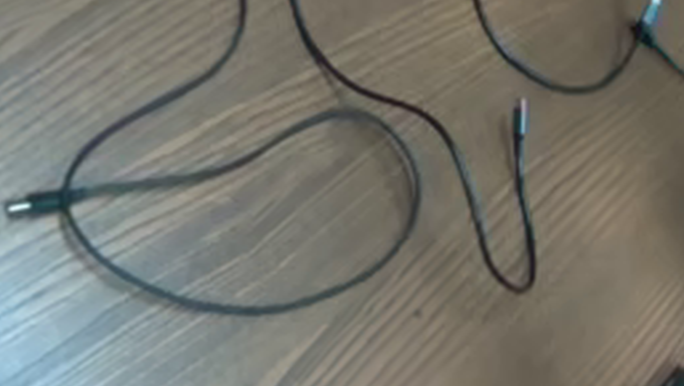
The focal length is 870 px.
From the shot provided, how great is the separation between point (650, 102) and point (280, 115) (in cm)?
37.2

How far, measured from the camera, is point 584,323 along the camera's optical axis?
0.690m

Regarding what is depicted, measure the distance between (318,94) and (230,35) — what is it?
7.9 centimetres

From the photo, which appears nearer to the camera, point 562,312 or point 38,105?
point 38,105

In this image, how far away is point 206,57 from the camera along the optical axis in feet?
2.059

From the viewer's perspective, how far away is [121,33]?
0.604 m

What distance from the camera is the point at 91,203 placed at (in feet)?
1.816

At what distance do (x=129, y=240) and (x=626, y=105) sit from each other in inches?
18.68

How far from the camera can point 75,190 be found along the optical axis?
55.0 centimetres

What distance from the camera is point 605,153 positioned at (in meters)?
0.764

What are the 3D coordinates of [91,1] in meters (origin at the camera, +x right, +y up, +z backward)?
(-0.177, 0.135, -0.604)

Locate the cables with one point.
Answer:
(246, 166)

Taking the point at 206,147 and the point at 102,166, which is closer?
the point at 102,166

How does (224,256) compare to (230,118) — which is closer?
(224,256)

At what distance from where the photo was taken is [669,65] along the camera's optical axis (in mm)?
838

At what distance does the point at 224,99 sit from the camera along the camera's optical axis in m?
0.622

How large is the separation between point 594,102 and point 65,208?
473mm

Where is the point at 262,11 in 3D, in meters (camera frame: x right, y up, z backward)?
(-0.062, 0.138, -0.661)
